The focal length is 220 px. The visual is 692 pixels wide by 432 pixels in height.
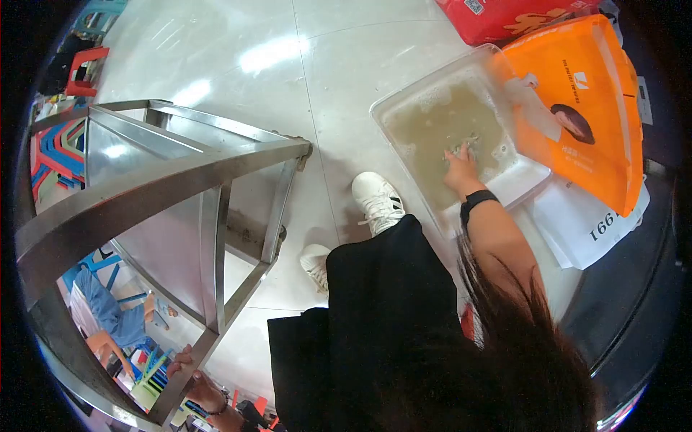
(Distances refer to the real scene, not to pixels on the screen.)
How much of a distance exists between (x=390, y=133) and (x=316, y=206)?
262 mm

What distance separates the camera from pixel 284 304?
2.257ft

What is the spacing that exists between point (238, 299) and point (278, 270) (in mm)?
311

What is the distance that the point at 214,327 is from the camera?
0.852 ft

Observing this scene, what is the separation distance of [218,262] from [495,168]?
0.578 meters

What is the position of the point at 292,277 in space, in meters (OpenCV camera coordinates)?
(-0.194, 0.189, 0.651)

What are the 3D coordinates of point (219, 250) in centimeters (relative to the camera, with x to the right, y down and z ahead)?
(-14.9, 3.7, 20.9)

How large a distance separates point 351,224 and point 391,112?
297 millimetres

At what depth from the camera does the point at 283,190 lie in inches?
15.70

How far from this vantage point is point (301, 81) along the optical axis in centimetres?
45.8

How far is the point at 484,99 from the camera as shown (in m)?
0.398

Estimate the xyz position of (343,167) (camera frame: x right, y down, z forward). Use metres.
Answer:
(-0.029, -0.117, 0.525)

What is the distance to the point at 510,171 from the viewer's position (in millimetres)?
434

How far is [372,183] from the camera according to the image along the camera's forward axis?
0.483 m

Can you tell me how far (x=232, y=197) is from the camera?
1.611ft

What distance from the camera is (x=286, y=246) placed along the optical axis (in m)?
0.622
